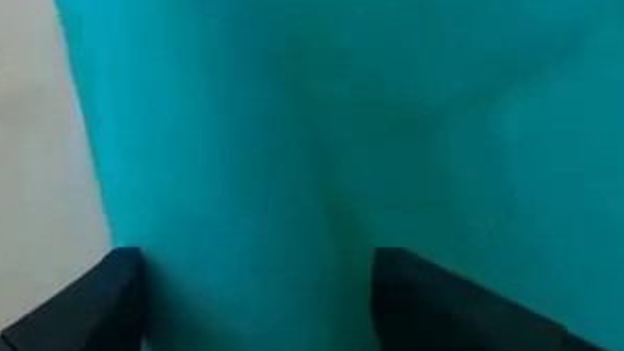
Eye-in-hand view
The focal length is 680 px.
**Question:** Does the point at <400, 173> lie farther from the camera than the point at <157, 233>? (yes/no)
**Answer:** Yes.

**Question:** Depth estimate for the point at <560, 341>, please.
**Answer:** About 7.7 cm.

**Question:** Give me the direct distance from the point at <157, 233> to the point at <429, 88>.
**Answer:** About 6.5 cm, straight-line.

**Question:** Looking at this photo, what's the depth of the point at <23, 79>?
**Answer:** 13.1 cm, roughly.

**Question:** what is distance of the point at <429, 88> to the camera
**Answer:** About 14.6 cm from the camera.

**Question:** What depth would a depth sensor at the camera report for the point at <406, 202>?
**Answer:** I'd say 14.0 cm.

